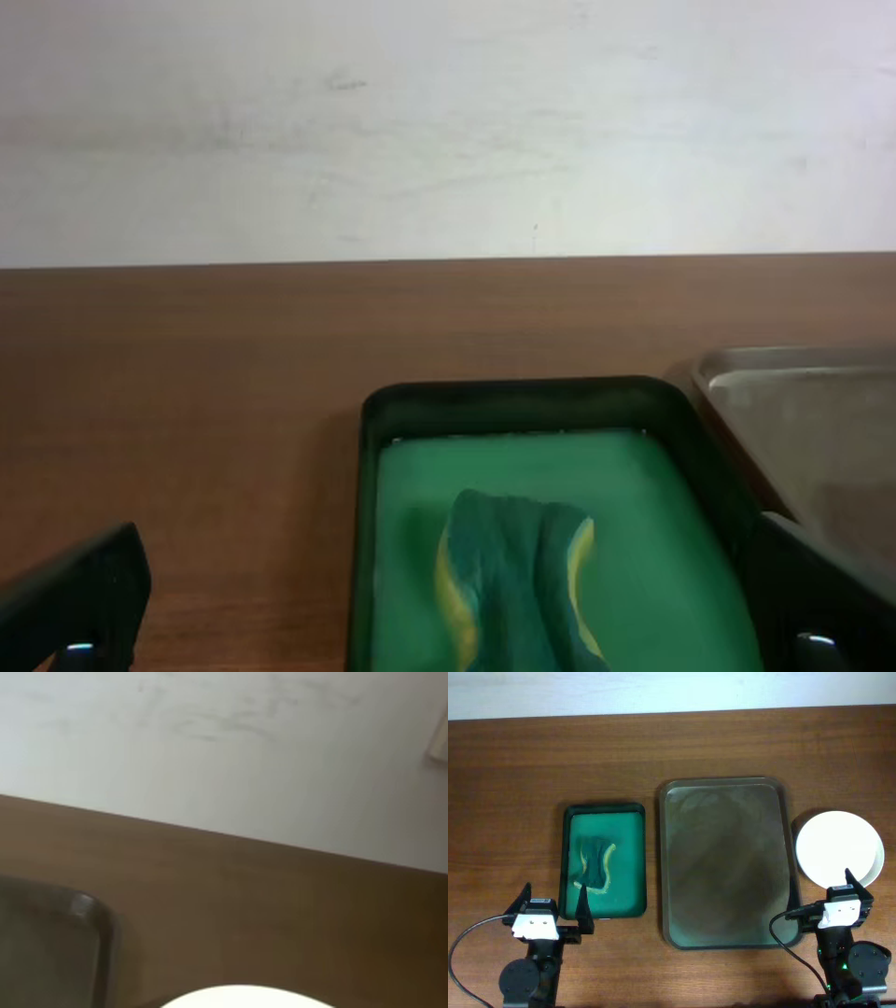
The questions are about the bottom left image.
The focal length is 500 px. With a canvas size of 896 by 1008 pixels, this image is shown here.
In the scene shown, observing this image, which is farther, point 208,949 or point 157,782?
point 157,782

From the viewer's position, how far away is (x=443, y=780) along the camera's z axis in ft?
2.143

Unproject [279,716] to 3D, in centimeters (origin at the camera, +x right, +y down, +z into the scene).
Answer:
(5.9, -13.9, 60.1)

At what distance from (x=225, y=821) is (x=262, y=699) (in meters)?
0.152

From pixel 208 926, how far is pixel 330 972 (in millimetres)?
108

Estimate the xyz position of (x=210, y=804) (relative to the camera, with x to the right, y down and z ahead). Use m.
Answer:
(-0.020, -0.044, 0.637)

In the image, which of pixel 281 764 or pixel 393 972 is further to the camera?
pixel 281 764

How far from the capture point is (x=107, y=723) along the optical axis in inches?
22.79

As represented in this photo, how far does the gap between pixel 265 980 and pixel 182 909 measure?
0.103 m

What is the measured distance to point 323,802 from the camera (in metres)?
0.651

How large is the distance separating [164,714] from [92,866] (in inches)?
8.06

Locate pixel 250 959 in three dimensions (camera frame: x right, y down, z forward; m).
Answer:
(0.020, 0.099, 0.426)

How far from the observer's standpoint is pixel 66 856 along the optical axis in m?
0.494

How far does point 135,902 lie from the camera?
455 millimetres

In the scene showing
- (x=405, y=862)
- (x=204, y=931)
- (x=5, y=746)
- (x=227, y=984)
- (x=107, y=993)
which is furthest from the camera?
(x=405, y=862)

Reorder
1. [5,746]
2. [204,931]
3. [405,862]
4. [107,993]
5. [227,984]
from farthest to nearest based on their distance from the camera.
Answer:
[405,862] > [5,746] > [204,931] > [227,984] > [107,993]

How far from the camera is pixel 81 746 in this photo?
1.917 ft

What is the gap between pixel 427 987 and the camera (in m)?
0.462

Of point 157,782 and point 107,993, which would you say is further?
point 157,782

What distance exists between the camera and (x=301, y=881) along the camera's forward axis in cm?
58.3

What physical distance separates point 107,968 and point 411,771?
1.475ft

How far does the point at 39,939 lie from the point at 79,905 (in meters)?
0.053

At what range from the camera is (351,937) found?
503 millimetres
